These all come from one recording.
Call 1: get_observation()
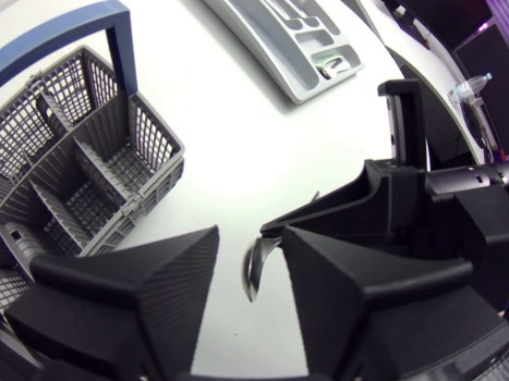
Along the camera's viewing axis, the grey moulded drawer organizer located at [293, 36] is 38.2 cm out.
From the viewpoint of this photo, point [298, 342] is 30.5 cm away.
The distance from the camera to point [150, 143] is 21.7 cm.
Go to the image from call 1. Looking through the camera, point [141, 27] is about 31.0 cm away.
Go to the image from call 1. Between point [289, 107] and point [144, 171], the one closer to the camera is point [144, 171].
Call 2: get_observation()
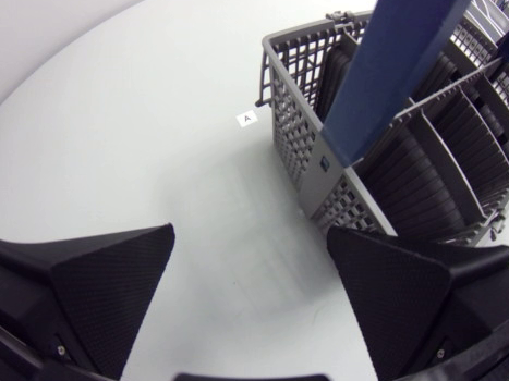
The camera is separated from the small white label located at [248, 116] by 23.8 cm.
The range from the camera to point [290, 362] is 17.0 cm.
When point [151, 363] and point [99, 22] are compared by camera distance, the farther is point [99, 22].
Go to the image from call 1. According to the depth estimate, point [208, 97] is 33.3 cm from the camera.
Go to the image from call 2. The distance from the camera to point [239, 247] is 20.2 cm.
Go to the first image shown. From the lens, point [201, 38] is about 35.2 cm away.
